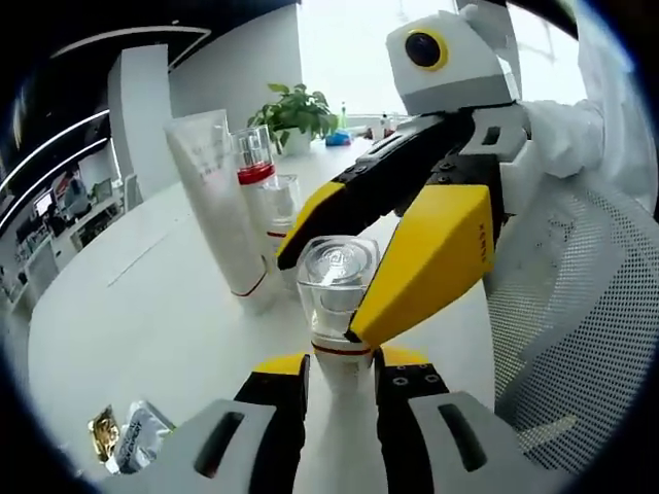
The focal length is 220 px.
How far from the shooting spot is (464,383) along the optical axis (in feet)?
0.408

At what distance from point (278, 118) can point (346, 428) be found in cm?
97.4

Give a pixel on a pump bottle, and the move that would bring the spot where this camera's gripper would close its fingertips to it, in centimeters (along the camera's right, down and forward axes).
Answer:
[254, 160], offset (-6.7, -12.7, 4.8)

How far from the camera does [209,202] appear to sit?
13.2cm

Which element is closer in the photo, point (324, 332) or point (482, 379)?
point (324, 332)

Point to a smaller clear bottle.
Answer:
[280, 206]

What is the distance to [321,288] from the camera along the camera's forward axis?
0.077 metres

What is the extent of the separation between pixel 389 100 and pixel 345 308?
2483 mm

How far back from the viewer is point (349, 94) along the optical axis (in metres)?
1.969

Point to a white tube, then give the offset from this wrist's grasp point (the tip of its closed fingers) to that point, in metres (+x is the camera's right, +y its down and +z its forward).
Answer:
(218, 201), offset (-0.080, -0.084, 0.015)

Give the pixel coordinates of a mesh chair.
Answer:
(577, 340)

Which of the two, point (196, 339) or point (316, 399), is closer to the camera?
point (316, 399)

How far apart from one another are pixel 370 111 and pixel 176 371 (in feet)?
8.331

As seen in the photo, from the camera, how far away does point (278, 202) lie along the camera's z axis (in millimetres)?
157

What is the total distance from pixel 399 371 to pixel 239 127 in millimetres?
3170

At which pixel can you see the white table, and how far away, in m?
(154,309), 0.208 m

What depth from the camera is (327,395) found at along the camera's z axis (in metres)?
0.136

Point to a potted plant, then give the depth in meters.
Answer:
(297, 113), 0.759 meters

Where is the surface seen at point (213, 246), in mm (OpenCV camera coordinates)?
(-93, -1, 151)

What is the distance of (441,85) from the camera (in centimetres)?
8.7

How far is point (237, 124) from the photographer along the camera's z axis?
2409mm

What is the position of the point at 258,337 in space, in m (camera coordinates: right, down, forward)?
(-0.070, 0.084, 0.183)
